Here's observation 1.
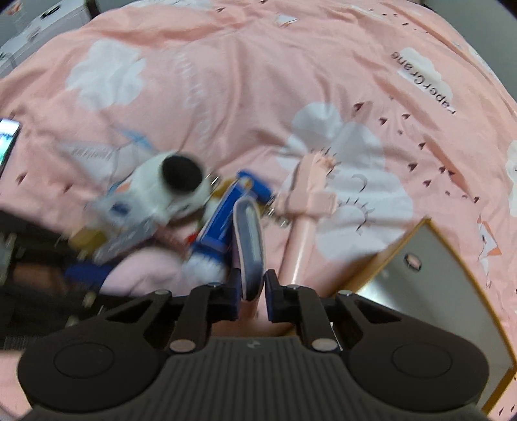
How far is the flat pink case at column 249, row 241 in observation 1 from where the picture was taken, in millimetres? around 140 mm
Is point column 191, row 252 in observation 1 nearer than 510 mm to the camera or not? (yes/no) yes
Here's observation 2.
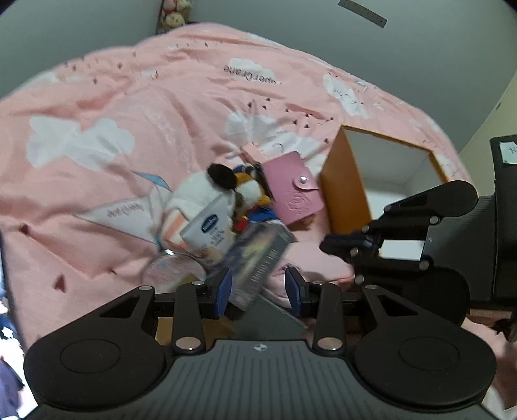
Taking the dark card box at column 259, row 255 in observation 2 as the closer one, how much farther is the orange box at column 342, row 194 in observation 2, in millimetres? around 118 mm
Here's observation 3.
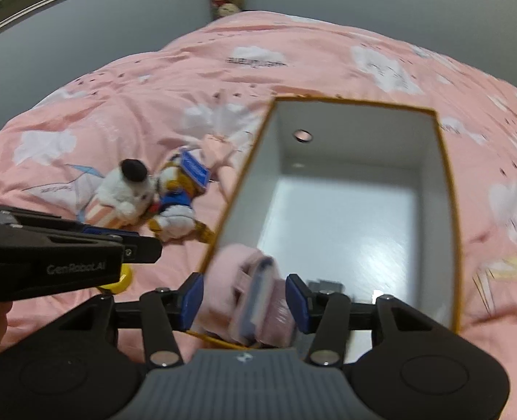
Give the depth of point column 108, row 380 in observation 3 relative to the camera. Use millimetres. around 42 mm
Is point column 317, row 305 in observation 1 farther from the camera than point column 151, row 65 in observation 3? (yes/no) no
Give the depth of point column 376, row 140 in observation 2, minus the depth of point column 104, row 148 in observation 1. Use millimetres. 152 mm
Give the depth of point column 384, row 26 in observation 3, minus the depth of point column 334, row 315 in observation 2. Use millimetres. 1413 mm
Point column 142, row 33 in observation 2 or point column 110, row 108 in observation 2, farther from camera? point column 142, row 33 in observation 2
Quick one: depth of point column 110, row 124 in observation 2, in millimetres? around 231 mm
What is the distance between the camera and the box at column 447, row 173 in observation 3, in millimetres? around 227 mm
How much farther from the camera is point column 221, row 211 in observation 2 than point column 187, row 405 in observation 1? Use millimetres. 203 mm
